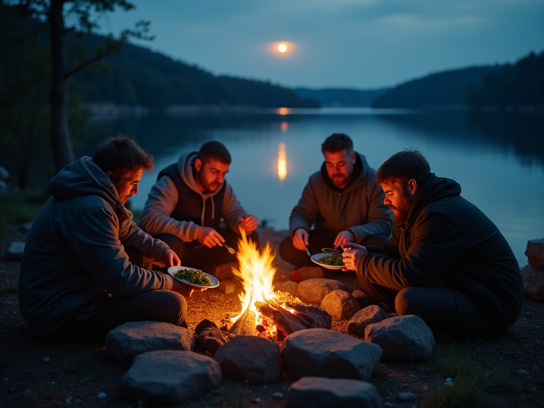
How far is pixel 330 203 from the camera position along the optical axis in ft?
21.1

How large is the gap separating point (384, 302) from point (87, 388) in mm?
3066

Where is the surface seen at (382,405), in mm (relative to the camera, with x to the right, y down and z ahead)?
(695, 1267, 2994)

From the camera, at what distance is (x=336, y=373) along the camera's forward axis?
3.32 m

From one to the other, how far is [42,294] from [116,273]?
60 cm

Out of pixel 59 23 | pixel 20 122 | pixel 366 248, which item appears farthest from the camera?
pixel 20 122

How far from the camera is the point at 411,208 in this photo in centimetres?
404

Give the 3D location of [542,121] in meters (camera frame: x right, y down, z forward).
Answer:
(28.09, -8.54, 49.41)

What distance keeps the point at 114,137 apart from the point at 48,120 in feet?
45.5

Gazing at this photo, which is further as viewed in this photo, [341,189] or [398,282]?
[341,189]

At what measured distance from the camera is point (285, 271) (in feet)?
22.6

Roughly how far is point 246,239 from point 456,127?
4422 centimetres

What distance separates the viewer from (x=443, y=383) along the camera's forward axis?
3.39 metres

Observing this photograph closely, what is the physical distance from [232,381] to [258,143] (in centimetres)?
2915

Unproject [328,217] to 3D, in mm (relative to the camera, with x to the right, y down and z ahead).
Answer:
(770, 179, 6523)

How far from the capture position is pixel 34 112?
15.8m

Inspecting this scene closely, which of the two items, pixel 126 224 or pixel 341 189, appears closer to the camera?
pixel 126 224

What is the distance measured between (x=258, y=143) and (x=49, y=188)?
94.2 feet

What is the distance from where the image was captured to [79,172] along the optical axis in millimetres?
3748

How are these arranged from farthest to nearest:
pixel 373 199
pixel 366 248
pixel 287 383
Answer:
pixel 373 199 → pixel 366 248 → pixel 287 383

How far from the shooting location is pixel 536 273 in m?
5.50

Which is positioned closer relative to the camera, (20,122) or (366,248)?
(366,248)

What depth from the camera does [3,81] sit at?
595 inches
